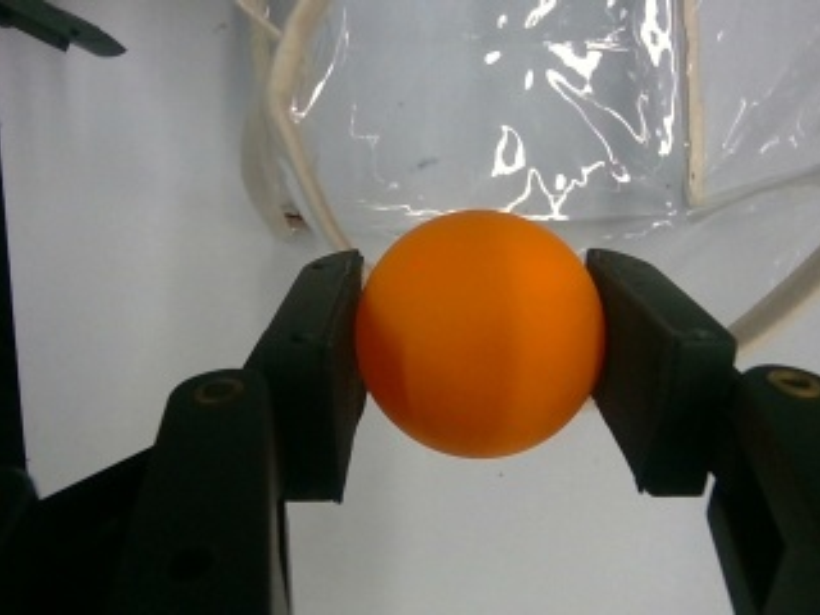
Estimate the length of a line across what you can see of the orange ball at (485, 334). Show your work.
Physical span ≈ 4.1 cm
Opposite edges: (357, 334), (603, 334)
Span in the image = 603 − 357 = 246 px
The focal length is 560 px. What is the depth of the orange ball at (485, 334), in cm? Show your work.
Distance from the camera = focal length × physical span / span in the image = 560 × 4.1 / 246 = 9.3 cm
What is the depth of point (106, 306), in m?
0.33
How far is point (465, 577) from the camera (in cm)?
34.6
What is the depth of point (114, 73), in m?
0.32
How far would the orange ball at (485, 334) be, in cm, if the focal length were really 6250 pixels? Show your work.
Distance from the camera = focal length × physical span / span in the image = 6250 × 4.1 / 246 = 104.2 cm
